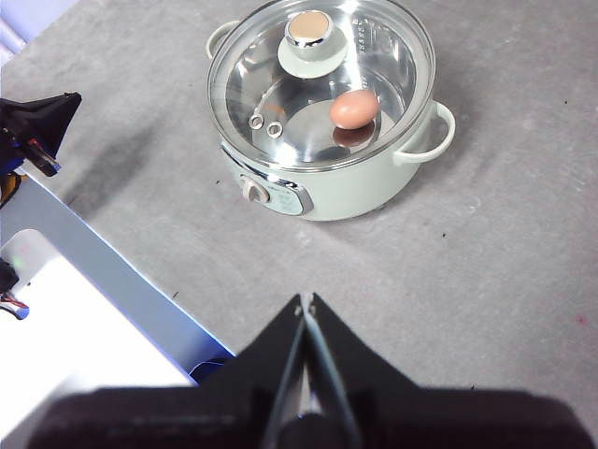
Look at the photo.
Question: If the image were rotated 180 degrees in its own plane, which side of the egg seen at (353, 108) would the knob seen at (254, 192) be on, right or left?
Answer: right

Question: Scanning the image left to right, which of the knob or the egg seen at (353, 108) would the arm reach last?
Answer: the egg

